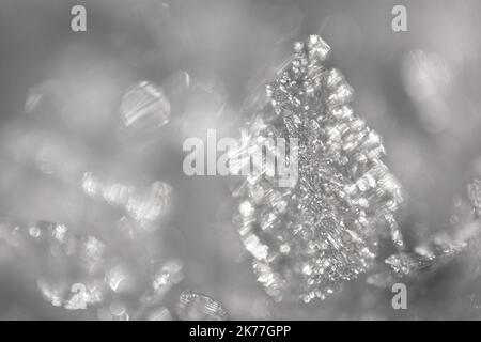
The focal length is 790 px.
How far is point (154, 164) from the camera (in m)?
0.07
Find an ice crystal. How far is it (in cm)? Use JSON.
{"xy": [325, 185], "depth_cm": 7.3}
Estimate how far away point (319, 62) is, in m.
0.07
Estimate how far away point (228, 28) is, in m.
0.07
